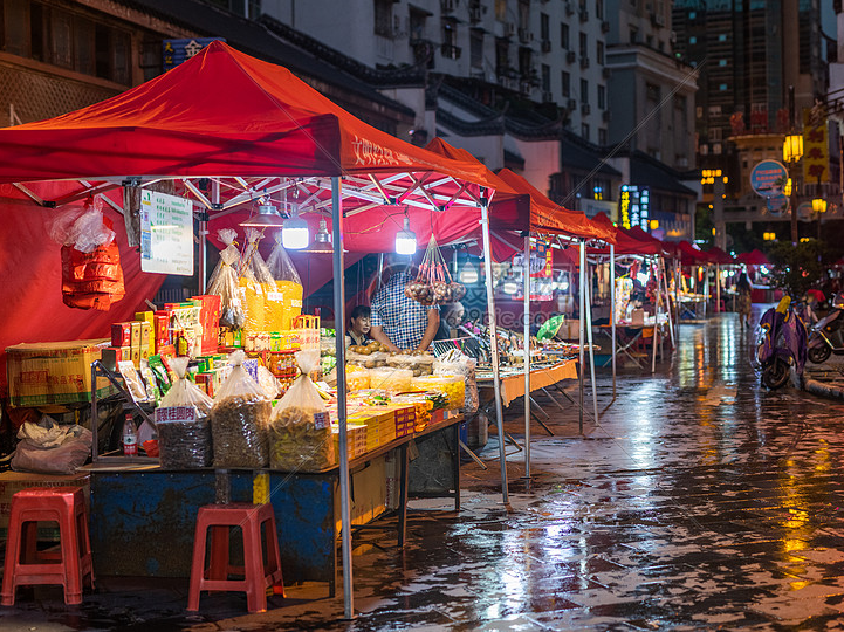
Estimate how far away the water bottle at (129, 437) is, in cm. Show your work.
Endpoints: (127, 413), (131, 456)
True size ≈ 27.5 cm
Size in pixels = √((131 - 127)² + (456 - 413)²) = 43 px
Focal length ≈ 1020 px
Distance = focal length · true size / size in pixels = 1020 · 27.5 / 43 = 652.3 cm
